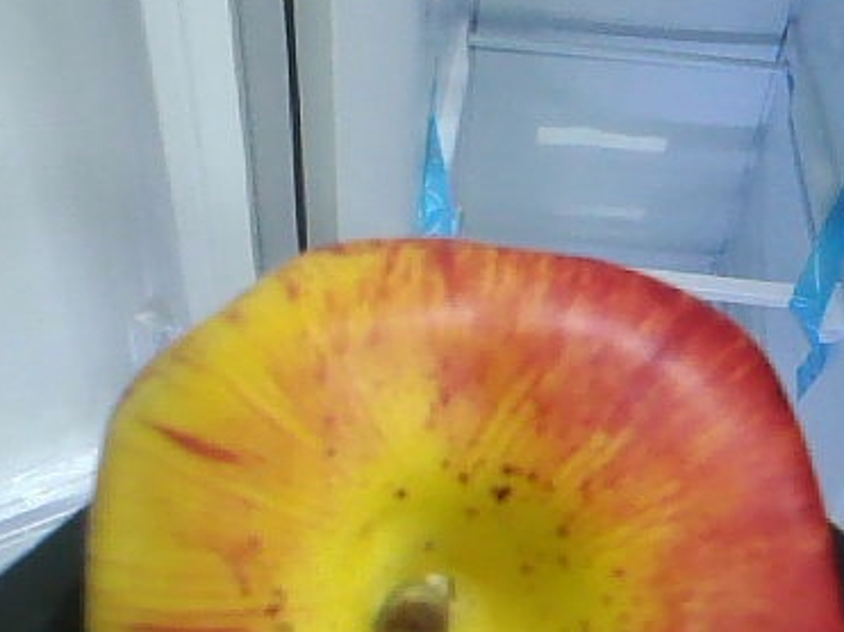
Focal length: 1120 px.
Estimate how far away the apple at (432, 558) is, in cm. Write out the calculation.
Actual size ≈ 5.6 cm
Opposite edges: (87, 558), (829, 558)
Size in pixels = 829 - 87 = 742 px
Distance from the camera = focal length · actual size / size in pixels = 1120 · 5.6 / 742 = 8.5 cm
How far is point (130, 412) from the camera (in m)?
0.087
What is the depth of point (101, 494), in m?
0.085
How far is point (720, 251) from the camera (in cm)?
108.7
